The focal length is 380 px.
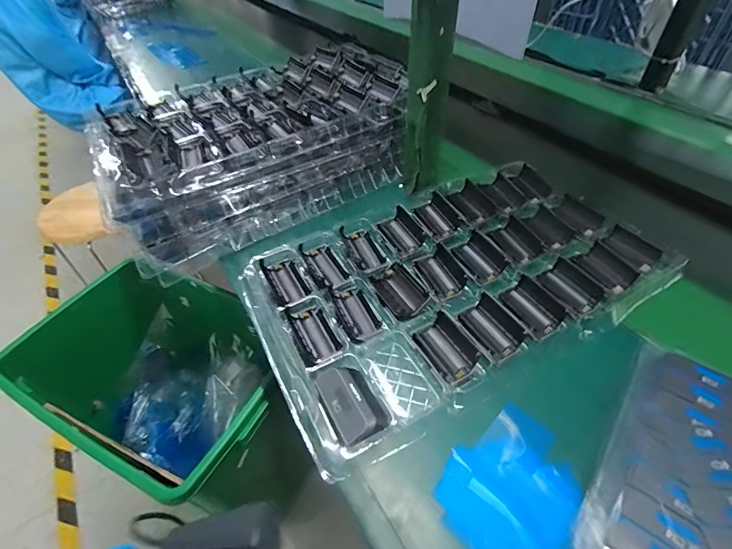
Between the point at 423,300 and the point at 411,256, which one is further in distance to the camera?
the point at 411,256

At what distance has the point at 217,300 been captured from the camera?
0.90 metres

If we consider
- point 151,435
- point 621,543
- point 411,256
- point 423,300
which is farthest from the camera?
point 151,435

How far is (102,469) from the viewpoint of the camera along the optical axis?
104.8 centimetres

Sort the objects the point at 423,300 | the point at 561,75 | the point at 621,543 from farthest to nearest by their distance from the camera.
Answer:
the point at 561,75 > the point at 423,300 > the point at 621,543

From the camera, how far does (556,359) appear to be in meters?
0.41

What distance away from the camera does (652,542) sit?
0.28 m

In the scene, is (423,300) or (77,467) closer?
(423,300)

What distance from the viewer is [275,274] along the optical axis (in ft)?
1.66

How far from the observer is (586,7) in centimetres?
126.7

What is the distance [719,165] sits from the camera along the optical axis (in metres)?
1.20

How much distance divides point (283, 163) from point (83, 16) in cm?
245.8

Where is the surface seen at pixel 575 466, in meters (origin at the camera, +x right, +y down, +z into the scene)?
(0.181, 0.166, 0.330)

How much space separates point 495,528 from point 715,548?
0.501 ft

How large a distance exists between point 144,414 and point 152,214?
1.928 feet

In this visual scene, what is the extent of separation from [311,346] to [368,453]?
13.0 cm

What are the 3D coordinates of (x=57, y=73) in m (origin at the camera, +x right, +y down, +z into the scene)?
(-1.138, -0.740, 1.409)

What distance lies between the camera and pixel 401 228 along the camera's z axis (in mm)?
551

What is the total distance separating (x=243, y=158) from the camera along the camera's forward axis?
50.2 centimetres

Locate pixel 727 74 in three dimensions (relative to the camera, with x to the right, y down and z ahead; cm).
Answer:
(105.5, -58.3, 111.3)

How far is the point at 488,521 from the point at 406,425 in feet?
0.33

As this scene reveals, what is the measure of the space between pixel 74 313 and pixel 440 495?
76.7 cm
